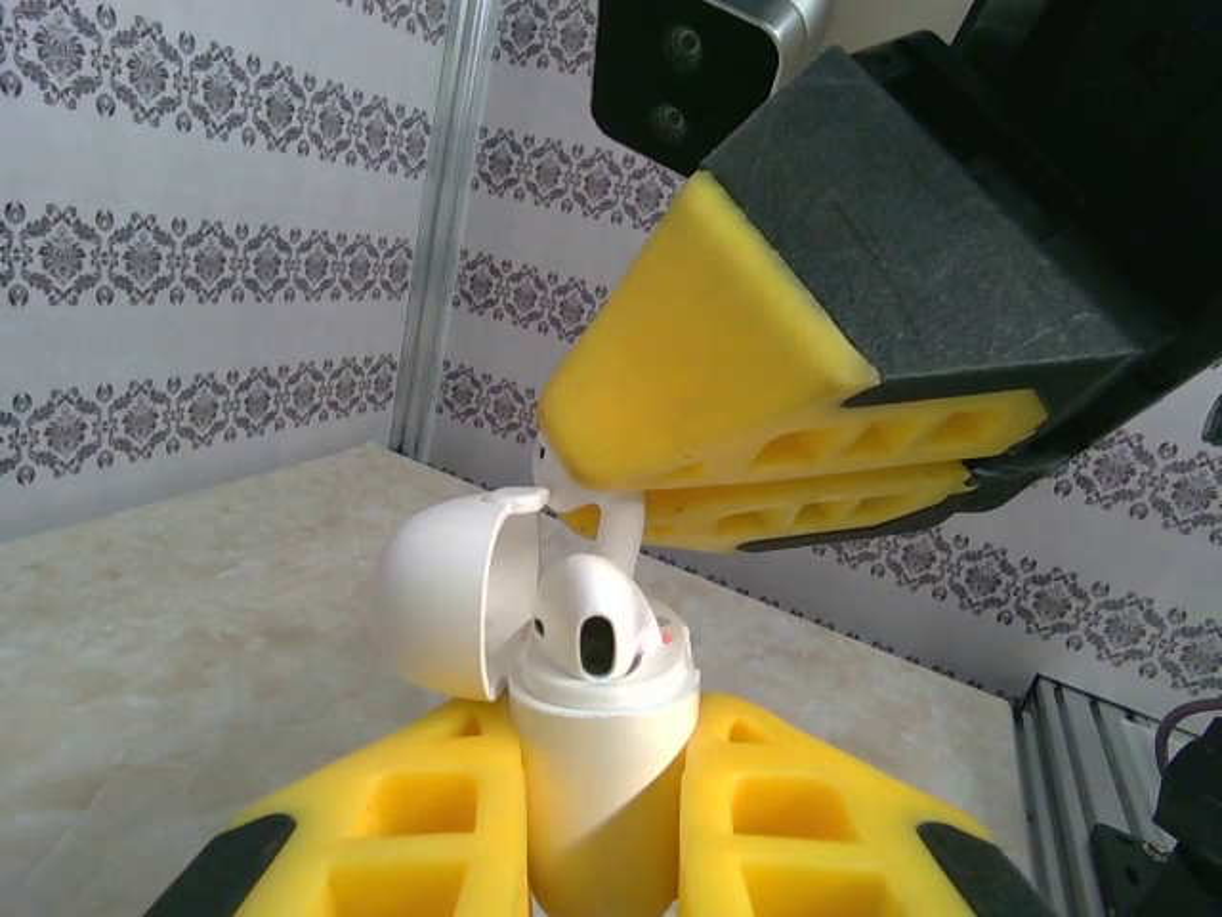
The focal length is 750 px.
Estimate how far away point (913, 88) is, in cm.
11.3
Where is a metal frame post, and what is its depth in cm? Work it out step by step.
Pixel: (443, 230)
Edges: (418, 225), (463, 232)
Size in pixels = √((463 - 418)² + (232 - 225)²) = 46 px
Actual size ≈ 5.2 cm
Depth = focal length · actual size / size in pixels = 750 · 5.2 / 46 = 84.8 cm
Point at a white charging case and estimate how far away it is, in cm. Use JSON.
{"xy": [589, 803], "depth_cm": 7.3}
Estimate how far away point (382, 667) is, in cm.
50.2
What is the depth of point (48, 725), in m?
0.40
